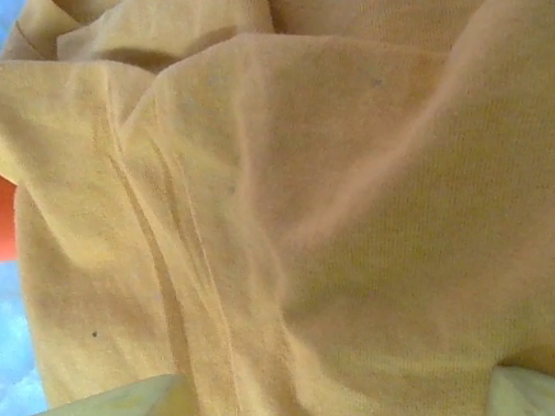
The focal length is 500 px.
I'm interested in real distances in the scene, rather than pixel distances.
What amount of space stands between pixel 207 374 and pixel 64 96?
0.270ft

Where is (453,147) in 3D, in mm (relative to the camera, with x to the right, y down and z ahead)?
(32, -11, 86)

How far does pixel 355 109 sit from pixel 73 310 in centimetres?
9.7

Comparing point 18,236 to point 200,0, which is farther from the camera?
point 18,236

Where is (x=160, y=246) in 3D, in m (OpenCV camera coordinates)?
(-0.030, 0.010, 0.131)

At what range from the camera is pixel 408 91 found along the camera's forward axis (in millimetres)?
99

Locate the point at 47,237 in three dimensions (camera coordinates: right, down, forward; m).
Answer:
(-0.066, 0.009, 0.150)

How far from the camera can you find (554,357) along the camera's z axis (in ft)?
0.26

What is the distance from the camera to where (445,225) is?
0.293 feet

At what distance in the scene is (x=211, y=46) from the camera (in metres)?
0.12

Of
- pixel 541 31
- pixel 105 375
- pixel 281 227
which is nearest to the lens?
pixel 541 31

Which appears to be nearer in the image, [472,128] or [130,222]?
[472,128]

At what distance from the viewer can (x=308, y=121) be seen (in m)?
0.10

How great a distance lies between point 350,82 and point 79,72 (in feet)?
0.25

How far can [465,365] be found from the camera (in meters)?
0.09

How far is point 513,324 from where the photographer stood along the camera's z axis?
82mm

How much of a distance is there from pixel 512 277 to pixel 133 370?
9.7cm

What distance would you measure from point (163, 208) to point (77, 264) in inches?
1.49

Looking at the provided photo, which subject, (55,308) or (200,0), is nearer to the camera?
(200,0)

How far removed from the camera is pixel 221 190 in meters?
0.12

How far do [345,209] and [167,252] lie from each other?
0.176 ft

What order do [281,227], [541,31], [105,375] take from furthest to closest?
[105,375]
[281,227]
[541,31]

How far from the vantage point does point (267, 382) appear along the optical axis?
4.30 inches
